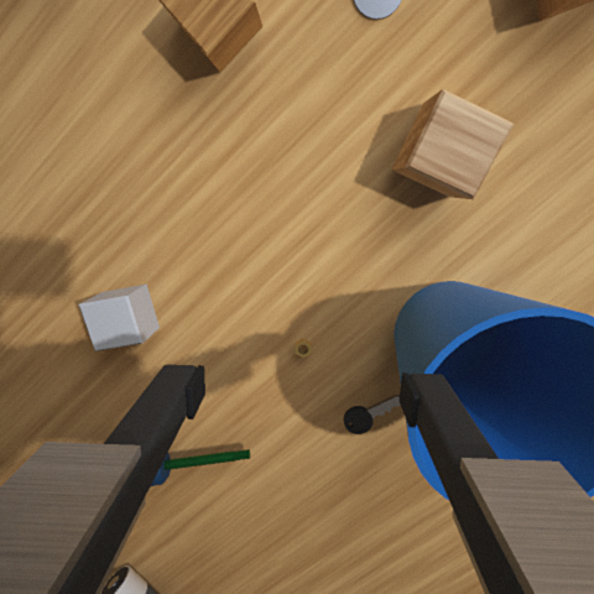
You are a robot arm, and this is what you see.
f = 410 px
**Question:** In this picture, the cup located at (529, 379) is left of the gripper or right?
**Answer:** right

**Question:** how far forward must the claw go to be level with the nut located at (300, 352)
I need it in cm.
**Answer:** 10.1

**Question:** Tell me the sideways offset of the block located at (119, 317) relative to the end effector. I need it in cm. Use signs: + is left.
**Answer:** 10.1

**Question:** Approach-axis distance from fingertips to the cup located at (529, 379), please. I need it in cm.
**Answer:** 6.5

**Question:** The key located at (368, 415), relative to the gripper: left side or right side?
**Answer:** right

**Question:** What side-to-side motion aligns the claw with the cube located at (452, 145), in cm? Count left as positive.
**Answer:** -6.7

